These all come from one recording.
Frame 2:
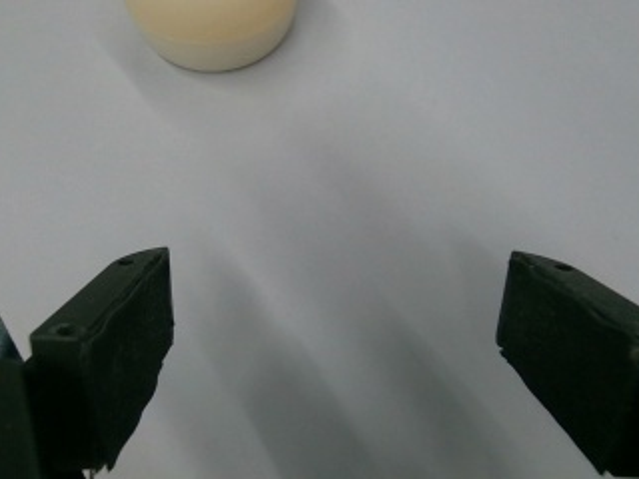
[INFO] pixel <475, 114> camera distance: 0.17 meters
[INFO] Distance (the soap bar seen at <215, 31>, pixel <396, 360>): 0.13 meters
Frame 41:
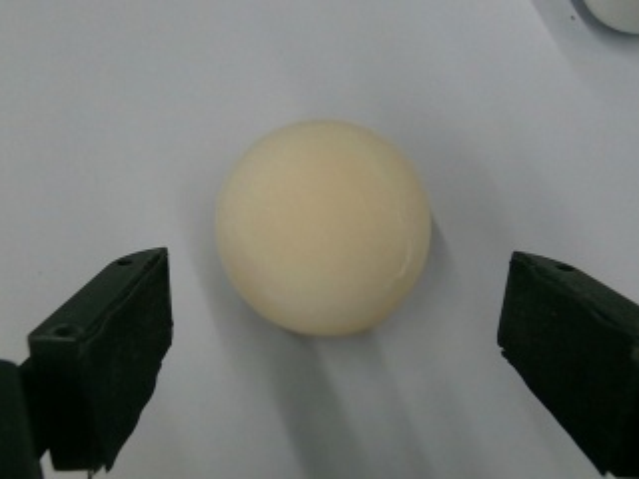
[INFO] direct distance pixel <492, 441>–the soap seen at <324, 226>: 0.09 meters
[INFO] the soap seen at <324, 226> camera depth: 0.13 meters
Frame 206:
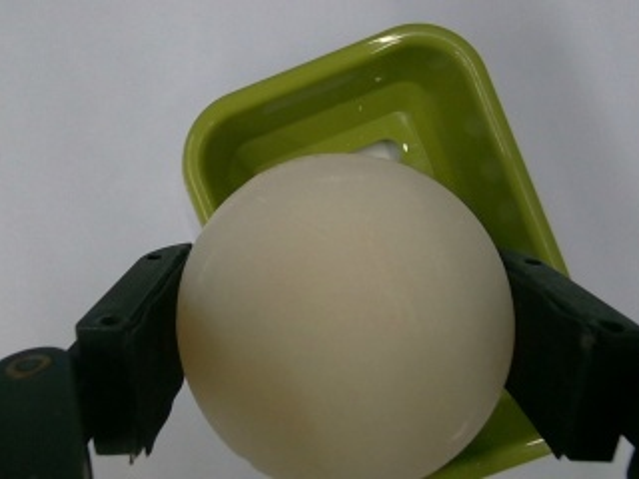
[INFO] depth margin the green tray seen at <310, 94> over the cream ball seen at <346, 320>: 0.06 meters
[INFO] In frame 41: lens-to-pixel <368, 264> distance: 0.13 meters
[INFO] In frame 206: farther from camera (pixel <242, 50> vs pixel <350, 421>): pixel <242, 50>
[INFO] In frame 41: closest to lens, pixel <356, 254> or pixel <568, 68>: pixel <356, 254>
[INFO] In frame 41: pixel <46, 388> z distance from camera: 0.06 meters
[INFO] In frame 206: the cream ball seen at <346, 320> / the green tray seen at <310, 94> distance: 0.09 meters
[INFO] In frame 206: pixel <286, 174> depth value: 0.08 meters
